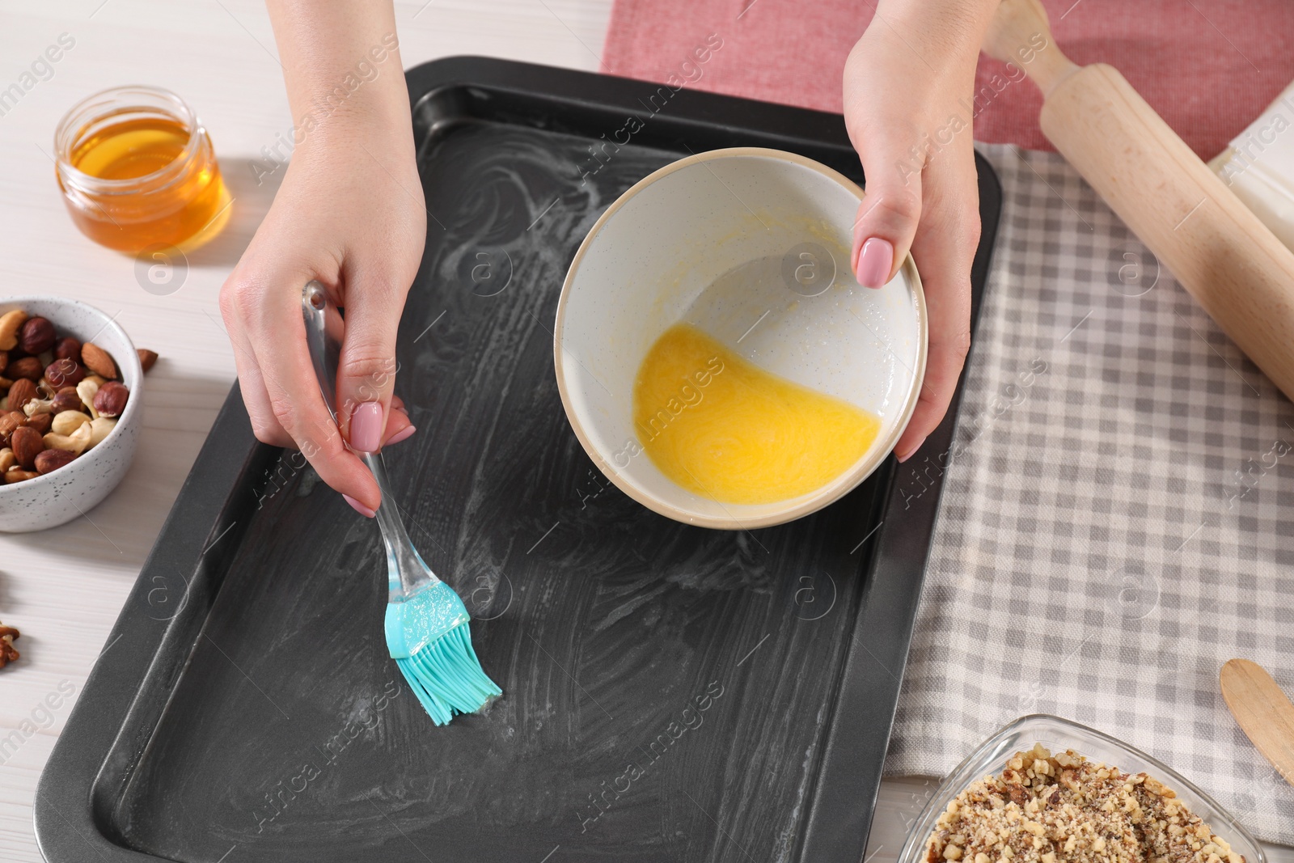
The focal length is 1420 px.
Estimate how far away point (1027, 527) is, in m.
0.546
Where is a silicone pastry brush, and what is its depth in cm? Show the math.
Position in the image: (411, 580)
Edges: (306, 285), (461, 712)
Span in the image = sqrt((461 - 306)^2 + (712 - 285)^2) = 454 px
Physical span ≈ 16.1 cm
Depth = focal length * physical span / span in the image = 1420 * 16.1 / 454 = 50.4 cm
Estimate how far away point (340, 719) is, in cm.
50.0
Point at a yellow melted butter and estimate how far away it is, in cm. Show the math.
Position in the image: (741, 425)
Edges: (634, 386), (854, 461)
Span in the image = sqrt((854 - 634)^2 + (461 - 386)^2) = 232 px
Physical span ≈ 8.6 cm
Depth = focal length * physical span / span in the image = 1420 * 8.6 / 232 = 52.6 cm
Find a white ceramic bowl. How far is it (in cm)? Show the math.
Position in the image: (741, 298)
Edges: (554, 334), (919, 287)
Span in the image = sqrt((919 - 554)^2 + (334 - 287)^2) = 368 px
Physical span ≈ 13.8 cm
Depth = focal length * physical span / span in the image = 1420 * 13.8 / 368 = 53.2 cm
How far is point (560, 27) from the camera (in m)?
0.697
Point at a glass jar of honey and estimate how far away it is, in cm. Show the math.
Position in the image: (140, 171)
Edges: (70, 110), (213, 234)
Span in the image = sqrt((213 - 70)^2 + (234 - 110)^2) = 189 px
Physical span ≈ 8.2 cm
Depth = focal length * physical span / span in the image = 1420 * 8.2 / 189 = 61.6 cm
